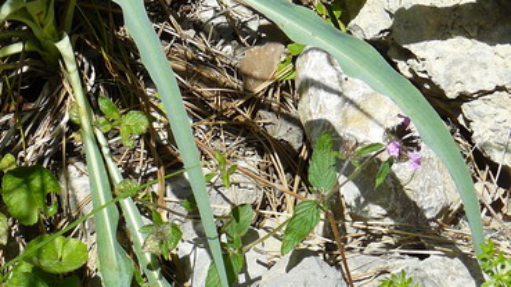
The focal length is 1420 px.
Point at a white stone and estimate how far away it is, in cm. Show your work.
Pixel: (367, 129)
Edge pixels: (298, 58), (429, 219)
Span in pixels = √((429 - 298)² + (219 - 58)²) = 208 px
Physical span ≈ 10.6 cm
Distance = focal length × physical span / span in pixels = 1420 × 10.6 / 208 = 72.4 cm
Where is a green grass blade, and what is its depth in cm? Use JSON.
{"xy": [139, 35], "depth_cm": 62.9}
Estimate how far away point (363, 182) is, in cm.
71.7
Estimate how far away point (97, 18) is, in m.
0.771
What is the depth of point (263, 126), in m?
0.758
